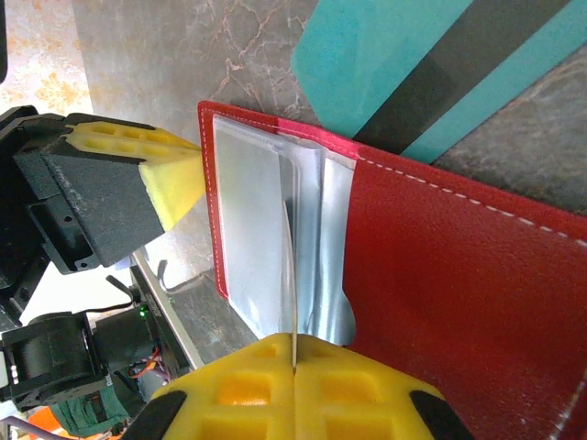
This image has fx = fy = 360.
How much distance separates the camera from the card holder near (x=459, y=292) in cm? Round it. Say it as you would aloud.
eight centimetres
How much distance separates the camera from the spot at (x=274, y=237) in cm? Round it. Say it as you would aloud.
thirteen centimetres
How much distance separates the camera from the spot at (x=15, y=82) in cm? Round it. Say it as you would aloud.
fifty-one centimetres
How much distance separates the camera from the spot at (x=358, y=241) in cm? Round it. Say it as you would aloud.
ten centimetres
